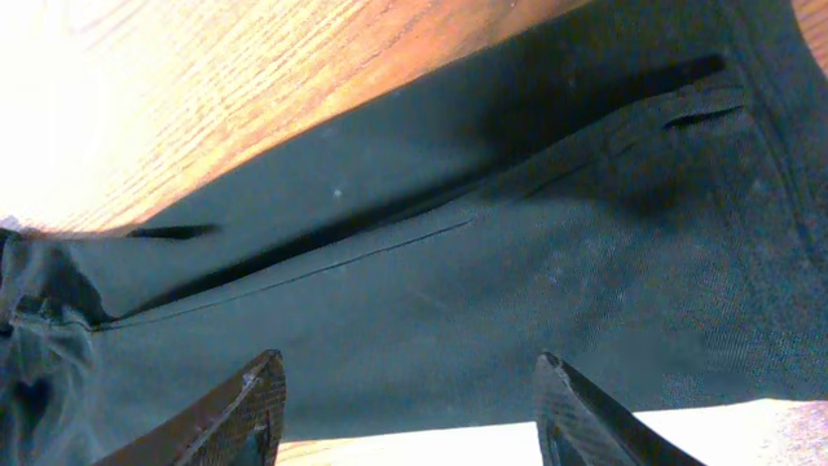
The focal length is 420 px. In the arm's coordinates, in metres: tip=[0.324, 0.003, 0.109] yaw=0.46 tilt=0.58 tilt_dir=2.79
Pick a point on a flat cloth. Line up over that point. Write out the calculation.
Flat cloth: at (453, 273)
Going straight down, the gripper lands at: (509, 300)
Gap right in the picture ~ -0.028 m
Gap up in the picture ~ 0.011 m
Picture right, in the arm's axes = (cos(yaw), sin(yaw)) = (cos(0.46), sin(0.46)) = (0.896, 0.444)
Picture up, in the arm's axes = (-sin(yaw), cos(yaw)) = (-0.444, 0.896)
Move = gap right * picture right + gap up * picture up = -0.028 * (0.896, 0.444) + 0.011 * (-0.444, 0.896) = (-0.030, -0.003) m
Target = tip + move = (0.324, 0.003) + (-0.030, -0.003) = (0.294, 0.000) m
Length of the move = sqrt((-0.030)**2 + (-0.003)**2) = 0.030 m
Lined up before the move (within 0.02 m)? 0.030 >= 0.02, so no
